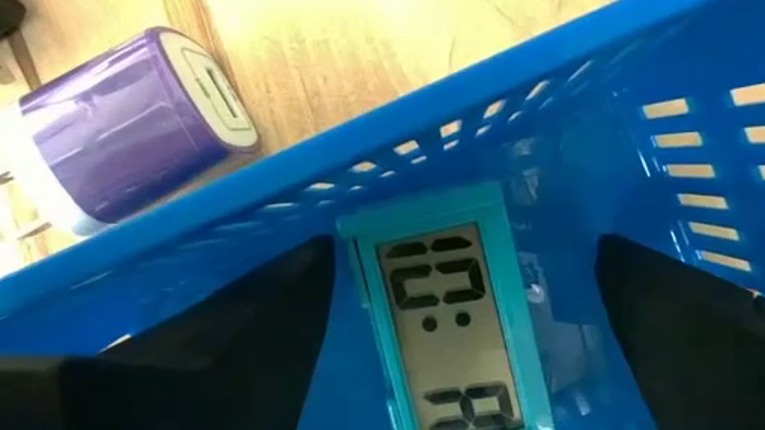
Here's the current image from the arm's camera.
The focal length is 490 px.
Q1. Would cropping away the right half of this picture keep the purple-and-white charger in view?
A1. Yes.

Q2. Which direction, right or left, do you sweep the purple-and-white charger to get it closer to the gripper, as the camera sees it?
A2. Right.

